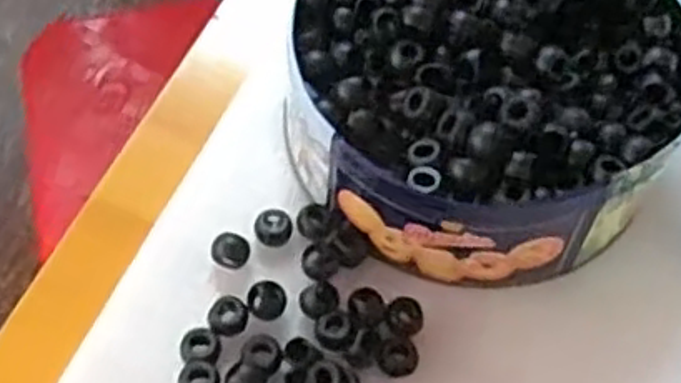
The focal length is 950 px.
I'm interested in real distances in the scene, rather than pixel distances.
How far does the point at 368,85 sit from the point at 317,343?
116mm

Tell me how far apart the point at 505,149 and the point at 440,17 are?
80 millimetres

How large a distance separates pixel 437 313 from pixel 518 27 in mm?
139

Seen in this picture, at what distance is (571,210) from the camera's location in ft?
1.333

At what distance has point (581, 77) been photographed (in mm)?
442

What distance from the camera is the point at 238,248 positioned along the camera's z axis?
440 mm

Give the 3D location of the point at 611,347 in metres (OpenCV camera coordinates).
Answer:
(0.124, 0.070, 0.442)

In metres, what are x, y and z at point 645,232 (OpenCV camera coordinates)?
(0.150, 0.020, 0.473)

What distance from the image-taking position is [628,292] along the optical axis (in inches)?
17.94

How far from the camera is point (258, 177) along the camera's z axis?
47.1 centimetres

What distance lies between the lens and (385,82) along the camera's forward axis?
424 millimetres

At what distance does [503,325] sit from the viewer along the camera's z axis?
0.445 meters

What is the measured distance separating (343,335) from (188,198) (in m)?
0.103

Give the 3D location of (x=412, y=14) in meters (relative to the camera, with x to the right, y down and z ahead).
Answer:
(0.033, -0.082, 0.435)

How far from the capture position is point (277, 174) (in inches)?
18.58

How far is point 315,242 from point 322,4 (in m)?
0.112

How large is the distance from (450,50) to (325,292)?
123 millimetres

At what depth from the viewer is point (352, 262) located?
446 millimetres
